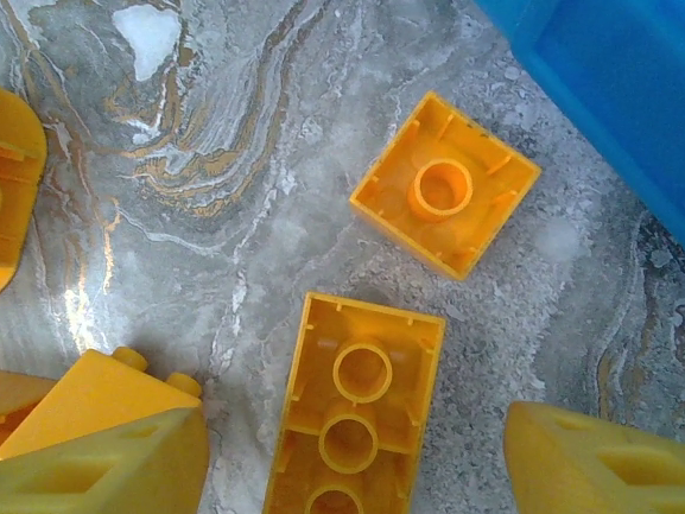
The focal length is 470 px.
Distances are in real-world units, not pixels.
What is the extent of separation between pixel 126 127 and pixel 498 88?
10.4cm

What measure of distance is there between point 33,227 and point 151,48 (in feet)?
0.20

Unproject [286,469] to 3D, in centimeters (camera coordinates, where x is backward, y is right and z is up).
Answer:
(-10.9, -1.3, -5.0)

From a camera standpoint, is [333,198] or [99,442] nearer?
[99,442]

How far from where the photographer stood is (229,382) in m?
0.13

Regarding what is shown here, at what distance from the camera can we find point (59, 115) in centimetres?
13.0

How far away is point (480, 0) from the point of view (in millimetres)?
118

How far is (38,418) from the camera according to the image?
103 millimetres

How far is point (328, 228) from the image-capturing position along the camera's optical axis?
4.99 inches

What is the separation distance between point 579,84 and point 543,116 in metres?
0.02

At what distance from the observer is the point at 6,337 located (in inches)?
5.06

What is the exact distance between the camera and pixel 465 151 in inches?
4.39

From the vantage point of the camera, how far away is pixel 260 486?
0.12 metres

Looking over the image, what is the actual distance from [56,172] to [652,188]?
0.508 ft

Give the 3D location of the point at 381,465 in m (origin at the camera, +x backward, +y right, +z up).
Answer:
(-0.109, 0.009, -0.049)

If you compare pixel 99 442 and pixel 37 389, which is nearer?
pixel 99 442

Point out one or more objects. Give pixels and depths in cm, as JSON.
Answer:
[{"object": "long yellow brick", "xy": [353, 424], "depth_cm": 11.0}]
